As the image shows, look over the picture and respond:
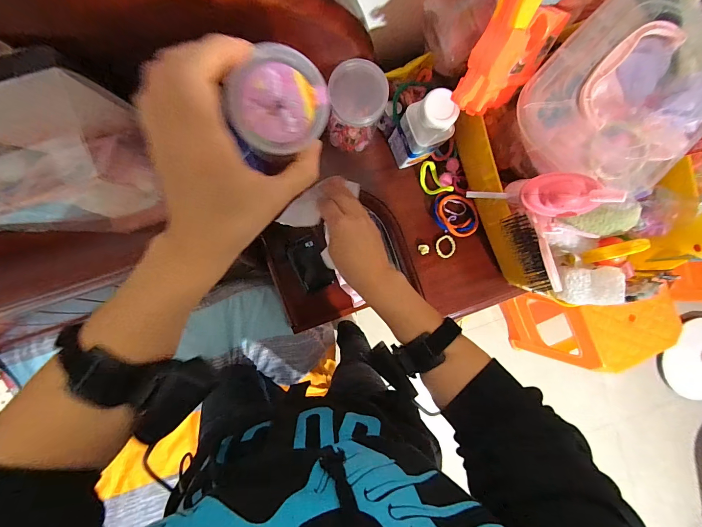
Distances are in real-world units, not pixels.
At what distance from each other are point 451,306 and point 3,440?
0.476m

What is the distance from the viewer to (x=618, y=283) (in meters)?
0.327

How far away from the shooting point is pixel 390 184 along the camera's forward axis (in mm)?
475

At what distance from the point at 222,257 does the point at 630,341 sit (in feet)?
3.770

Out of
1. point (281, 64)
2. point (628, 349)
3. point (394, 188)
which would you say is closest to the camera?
point (281, 64)

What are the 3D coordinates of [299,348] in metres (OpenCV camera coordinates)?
(-0.125, 0.206, 0.805)

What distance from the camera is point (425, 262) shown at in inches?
18.85

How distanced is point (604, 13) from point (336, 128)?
0.978 feet

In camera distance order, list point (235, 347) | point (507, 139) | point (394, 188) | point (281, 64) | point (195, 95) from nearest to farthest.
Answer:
point (195, 95)
point (281, 64)
point (507, 139)
point (394, 188)
point (235, 347)

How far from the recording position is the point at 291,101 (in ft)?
0.718

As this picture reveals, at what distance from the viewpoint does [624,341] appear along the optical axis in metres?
0.942

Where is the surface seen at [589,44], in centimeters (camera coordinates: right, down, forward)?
(22.2, -20.4, 30.9)

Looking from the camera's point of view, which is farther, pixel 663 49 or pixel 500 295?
pixel 500 295

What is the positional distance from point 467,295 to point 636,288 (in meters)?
0.195

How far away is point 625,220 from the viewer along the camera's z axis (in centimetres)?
34.0

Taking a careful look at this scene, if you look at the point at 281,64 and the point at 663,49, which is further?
the point at 663,49

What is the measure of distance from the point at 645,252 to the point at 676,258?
0.137 feet

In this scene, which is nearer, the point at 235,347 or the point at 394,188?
the point at 394,188

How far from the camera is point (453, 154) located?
0.466m

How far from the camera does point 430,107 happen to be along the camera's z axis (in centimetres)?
33.7

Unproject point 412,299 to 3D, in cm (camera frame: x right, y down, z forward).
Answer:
(7.1, 4.1, 37.9)

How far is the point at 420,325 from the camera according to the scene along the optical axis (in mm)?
368

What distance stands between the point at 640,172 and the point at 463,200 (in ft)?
0.635
